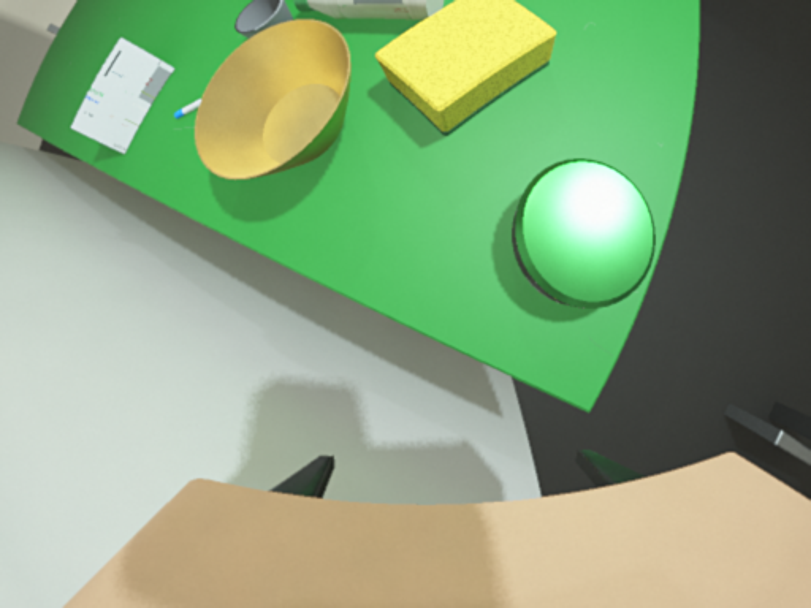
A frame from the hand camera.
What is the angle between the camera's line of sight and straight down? 13 deg
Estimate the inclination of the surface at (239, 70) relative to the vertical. 23 deg
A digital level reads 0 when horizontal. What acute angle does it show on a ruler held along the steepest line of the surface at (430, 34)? 0 deg
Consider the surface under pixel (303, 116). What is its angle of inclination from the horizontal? 0 deg
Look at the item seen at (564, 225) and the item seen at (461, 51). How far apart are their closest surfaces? 6 cm
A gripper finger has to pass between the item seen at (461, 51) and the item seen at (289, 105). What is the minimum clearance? 2 cm
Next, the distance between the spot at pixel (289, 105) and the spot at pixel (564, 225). 22 cm
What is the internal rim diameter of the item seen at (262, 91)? 12 cm
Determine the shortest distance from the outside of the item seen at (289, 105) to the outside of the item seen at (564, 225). 11 cm
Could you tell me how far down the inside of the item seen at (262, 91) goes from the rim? 5 cm
